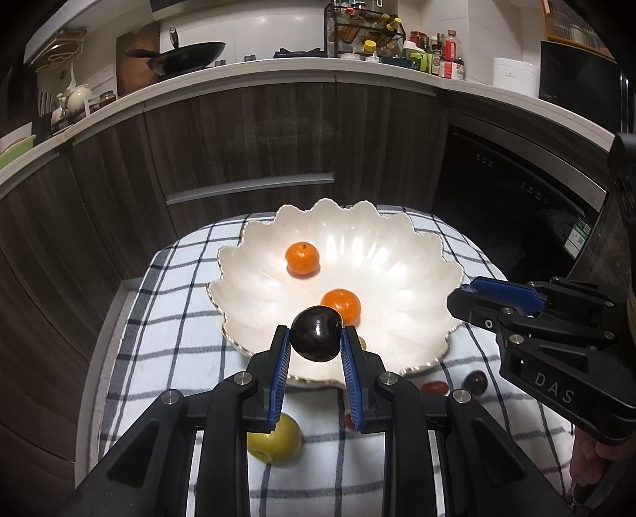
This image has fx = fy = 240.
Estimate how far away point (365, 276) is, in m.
0.33
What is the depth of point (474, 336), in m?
0.25
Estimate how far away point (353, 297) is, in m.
0.26
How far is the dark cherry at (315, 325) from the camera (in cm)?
12.2
